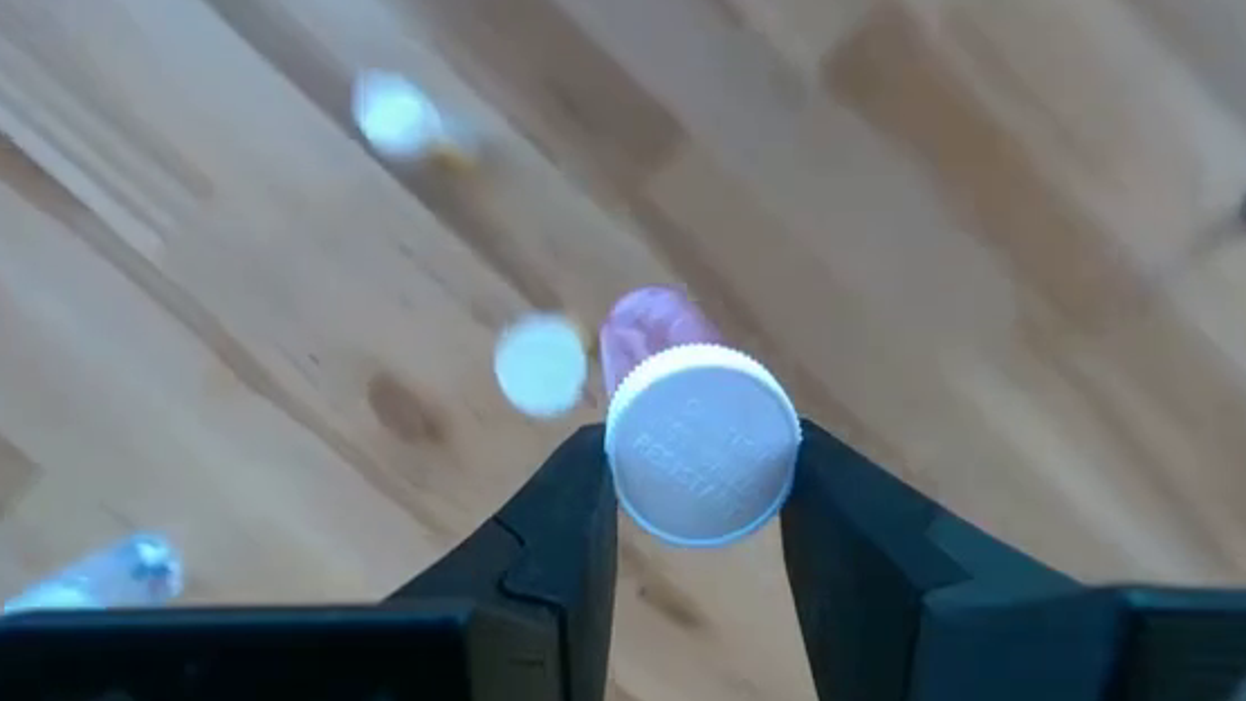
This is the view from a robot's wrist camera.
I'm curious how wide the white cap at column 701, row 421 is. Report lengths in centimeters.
Approximately 2.5 cm
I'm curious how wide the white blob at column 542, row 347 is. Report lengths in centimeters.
Approximately 2.7 cm
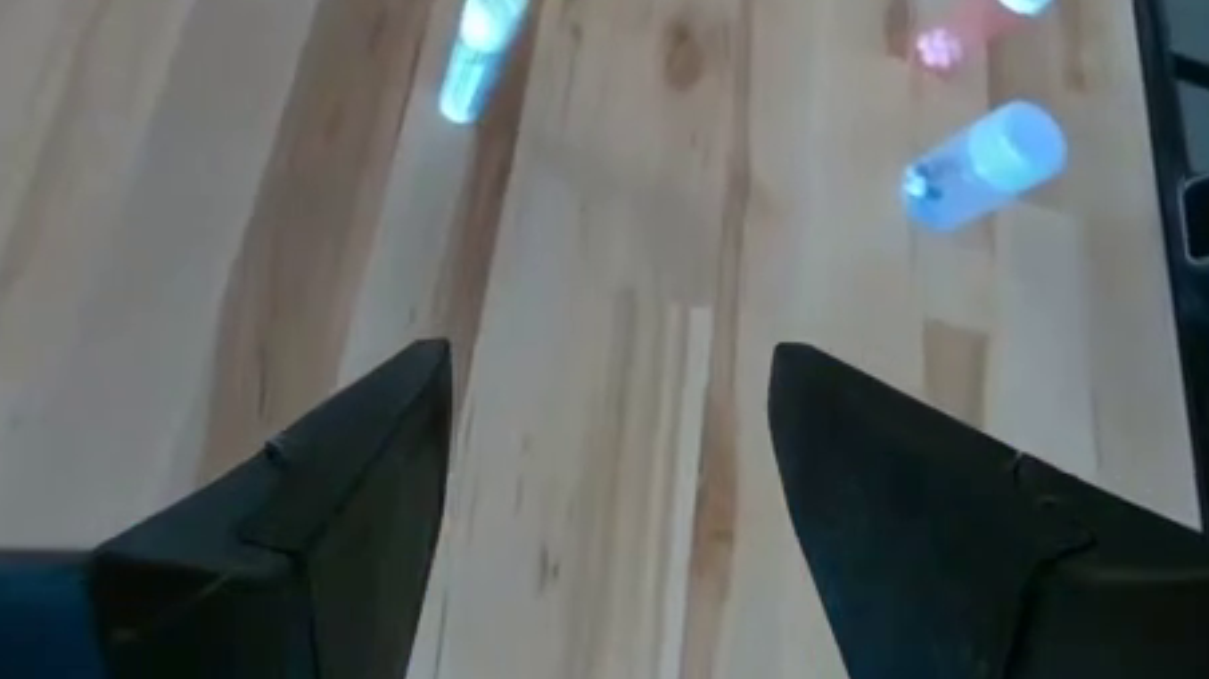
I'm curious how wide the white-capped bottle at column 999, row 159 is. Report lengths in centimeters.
Approximately 3.2 cm
